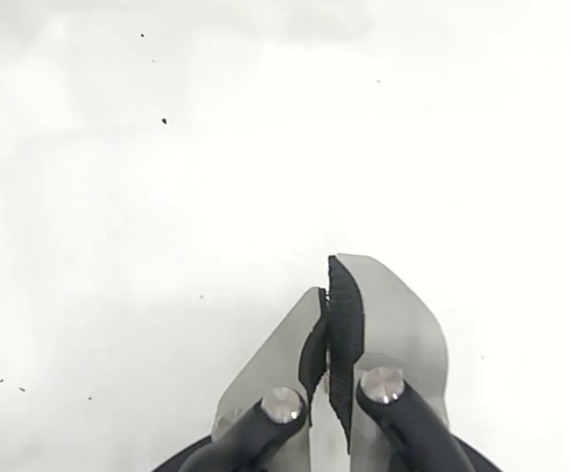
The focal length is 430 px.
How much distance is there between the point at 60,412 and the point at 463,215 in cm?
15.7

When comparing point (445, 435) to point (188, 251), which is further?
point (188, 251)

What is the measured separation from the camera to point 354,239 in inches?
5.99

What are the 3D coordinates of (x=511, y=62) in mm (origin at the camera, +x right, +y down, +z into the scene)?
(92, -71, 175)

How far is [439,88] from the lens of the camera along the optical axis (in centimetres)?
16.9

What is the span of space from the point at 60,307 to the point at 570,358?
184 millimetres

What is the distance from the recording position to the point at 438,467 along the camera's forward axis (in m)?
0.067

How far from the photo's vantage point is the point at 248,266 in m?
0.147

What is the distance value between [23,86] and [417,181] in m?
0.146

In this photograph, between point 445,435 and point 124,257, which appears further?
point 124,257

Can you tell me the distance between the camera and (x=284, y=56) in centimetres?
16.7

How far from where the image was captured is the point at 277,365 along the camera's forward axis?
0.098 m

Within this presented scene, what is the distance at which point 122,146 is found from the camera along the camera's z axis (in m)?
0.155

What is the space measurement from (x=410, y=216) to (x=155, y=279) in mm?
93

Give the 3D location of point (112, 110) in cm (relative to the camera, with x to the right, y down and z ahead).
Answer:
(-6.1, -4.4, 15.8)

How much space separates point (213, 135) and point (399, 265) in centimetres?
8.1

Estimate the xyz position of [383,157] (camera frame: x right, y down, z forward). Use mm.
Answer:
(37, -29, 161)

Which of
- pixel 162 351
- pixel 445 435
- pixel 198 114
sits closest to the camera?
pixel 445 435

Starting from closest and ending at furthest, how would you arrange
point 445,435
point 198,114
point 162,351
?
point 445,435 → point 162,351 → point 198,114

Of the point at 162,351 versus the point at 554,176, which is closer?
the point at 162,351

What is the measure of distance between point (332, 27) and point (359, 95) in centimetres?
3.0

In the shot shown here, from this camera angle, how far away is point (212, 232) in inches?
5.88

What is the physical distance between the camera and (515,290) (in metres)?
0.153
